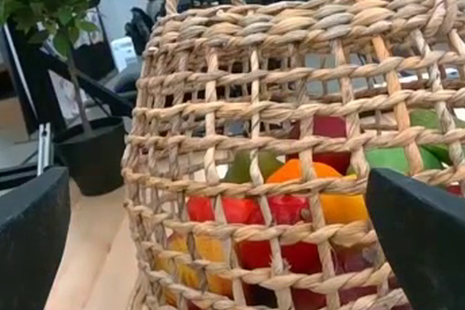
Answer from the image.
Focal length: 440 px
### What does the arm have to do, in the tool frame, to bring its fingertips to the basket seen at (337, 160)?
7.0cm to the right, then 5.2cm down, then 11.3cm forward

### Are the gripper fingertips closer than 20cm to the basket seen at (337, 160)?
Yes

